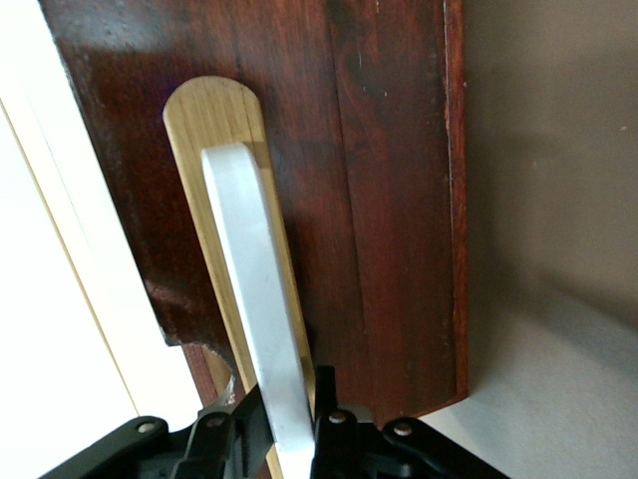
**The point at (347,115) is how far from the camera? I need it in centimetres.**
22.7 cm

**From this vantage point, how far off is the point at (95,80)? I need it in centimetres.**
13.1 cm

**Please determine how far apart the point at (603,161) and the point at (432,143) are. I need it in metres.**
0.102 m

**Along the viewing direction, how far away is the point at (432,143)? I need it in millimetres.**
246 mm

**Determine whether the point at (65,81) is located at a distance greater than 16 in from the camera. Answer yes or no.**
No

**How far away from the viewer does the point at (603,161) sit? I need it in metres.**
0.161 m

